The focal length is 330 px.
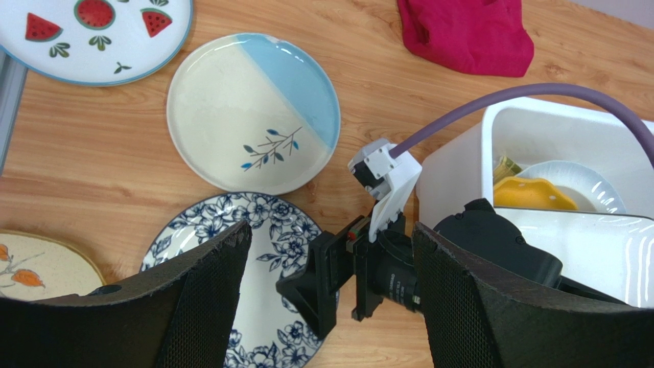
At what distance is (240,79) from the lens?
0.412m

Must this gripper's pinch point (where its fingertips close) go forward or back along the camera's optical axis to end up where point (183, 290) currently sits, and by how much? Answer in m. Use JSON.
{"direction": "back", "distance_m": 0.066}

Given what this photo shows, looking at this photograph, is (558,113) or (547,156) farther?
(547,156)

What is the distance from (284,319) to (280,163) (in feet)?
0.606

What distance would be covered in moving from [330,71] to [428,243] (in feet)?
1.255

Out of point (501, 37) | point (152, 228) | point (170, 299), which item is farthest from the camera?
point (501, 37)

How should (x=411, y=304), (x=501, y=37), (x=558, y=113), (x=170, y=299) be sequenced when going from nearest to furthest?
(x=170, y=299) → (x=411, y=304) → (x=558, y=113) → (x=501, y=37)

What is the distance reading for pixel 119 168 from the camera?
0.367 m

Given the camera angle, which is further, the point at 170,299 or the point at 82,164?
the point at 82,164

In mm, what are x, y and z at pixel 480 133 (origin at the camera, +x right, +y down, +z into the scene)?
(140, -51, 310)

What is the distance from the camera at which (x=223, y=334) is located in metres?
0.115

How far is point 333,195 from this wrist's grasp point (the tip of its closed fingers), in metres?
0.284

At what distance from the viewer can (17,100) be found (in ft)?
1.144

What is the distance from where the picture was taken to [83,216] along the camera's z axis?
1.149 feet

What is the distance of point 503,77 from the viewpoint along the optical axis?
1.786 ft

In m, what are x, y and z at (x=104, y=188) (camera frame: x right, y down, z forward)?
(-0.248, 0.002, 0.360)

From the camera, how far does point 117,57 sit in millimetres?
374

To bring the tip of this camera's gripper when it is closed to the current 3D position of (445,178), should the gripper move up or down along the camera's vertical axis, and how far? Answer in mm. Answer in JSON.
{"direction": "up", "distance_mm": 29}

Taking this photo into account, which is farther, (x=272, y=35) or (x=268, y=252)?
(x=272, y=35)

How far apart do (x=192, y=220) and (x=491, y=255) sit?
0.303 meters

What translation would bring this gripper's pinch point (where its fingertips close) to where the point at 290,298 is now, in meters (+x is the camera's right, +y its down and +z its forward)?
(-0.038, 0.088, 0.167)

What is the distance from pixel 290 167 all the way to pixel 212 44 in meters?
0.178

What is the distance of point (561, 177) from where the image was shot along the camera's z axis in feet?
1.366

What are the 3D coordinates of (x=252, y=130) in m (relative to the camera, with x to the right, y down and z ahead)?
(-0.097, -0.070, 0.408)

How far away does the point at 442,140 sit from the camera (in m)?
0.493

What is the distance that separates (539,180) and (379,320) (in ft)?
0.855

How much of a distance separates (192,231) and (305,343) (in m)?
0.180
